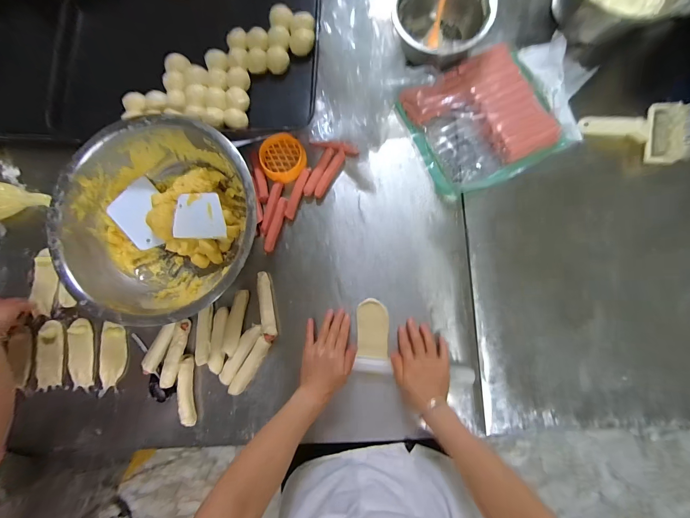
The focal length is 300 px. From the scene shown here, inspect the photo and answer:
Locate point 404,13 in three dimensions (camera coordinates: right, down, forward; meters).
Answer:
(0.123, -0.504, 0.607)

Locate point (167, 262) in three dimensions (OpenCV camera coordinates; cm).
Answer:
(-37.6, 0.6, 62.5)

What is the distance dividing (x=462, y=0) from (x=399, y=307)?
0.64 meters

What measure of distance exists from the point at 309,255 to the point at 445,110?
15.95 inches

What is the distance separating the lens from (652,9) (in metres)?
0.60

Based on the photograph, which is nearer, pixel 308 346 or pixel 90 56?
pixel 308 346

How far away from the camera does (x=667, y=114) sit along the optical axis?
0.58m

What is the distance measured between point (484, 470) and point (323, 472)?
0.27 meters

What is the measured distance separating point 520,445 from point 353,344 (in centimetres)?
119.7

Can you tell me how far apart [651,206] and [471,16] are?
1.773 feet

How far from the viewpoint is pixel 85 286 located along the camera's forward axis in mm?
535

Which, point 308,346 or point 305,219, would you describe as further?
point 305,219

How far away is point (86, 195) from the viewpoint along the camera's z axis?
582 millimetres

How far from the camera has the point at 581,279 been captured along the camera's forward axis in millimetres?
584

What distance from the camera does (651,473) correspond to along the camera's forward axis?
1182mm

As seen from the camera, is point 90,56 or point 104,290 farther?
point 90,56

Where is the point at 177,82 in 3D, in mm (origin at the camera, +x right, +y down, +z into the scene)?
(-355, -372, 625)

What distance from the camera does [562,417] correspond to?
0.56 meters

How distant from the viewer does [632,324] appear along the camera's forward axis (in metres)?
0.58

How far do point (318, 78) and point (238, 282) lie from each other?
1.523 ft

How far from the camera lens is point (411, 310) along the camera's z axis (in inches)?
23.71
